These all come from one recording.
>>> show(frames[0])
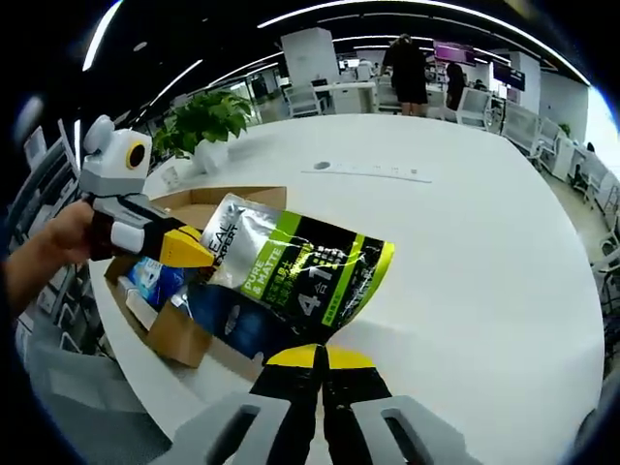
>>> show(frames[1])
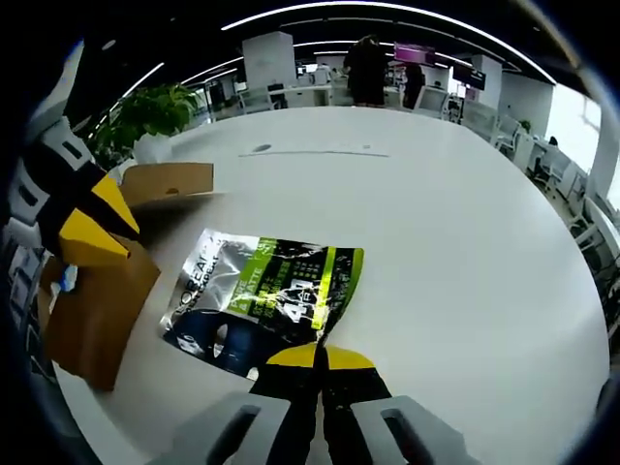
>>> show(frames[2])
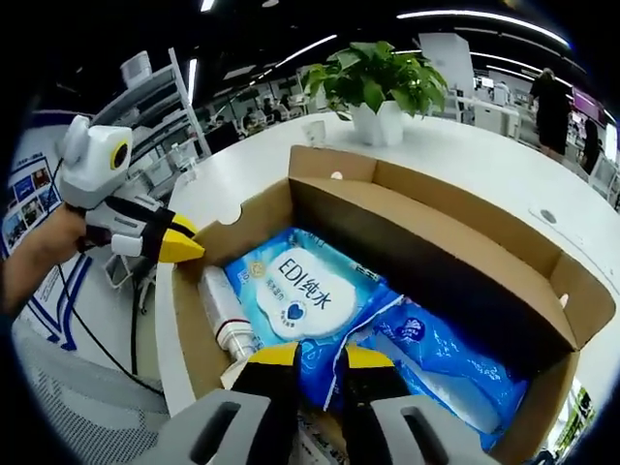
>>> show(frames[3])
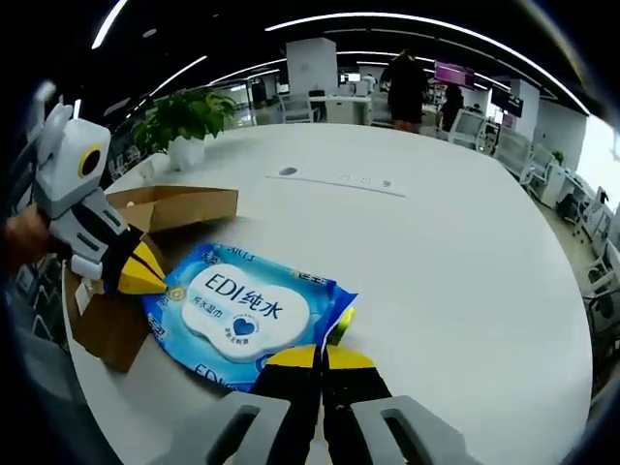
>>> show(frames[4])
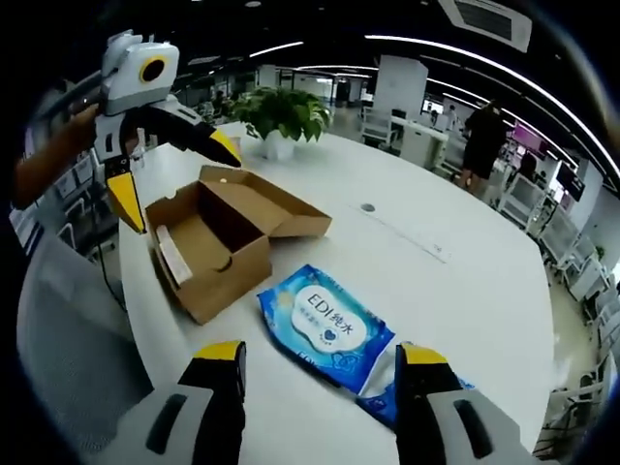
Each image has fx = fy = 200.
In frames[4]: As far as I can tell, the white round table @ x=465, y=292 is 34.7 centimeters from the camera.
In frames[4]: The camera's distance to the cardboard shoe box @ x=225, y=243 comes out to 38.4 centimeters.
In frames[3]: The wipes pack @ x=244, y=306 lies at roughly 14.2 centimeters from the camera.
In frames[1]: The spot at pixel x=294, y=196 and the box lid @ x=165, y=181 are 15.7 centimeters apart.
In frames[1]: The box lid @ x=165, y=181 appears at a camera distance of 16.4 centimeters.
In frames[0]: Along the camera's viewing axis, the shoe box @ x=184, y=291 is 15.2 centimeters out.
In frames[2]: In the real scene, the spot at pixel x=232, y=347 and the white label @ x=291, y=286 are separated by 7.6 centimeters, point to point.
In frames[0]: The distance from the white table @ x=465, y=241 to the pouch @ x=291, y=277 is 25.7 centimeters.
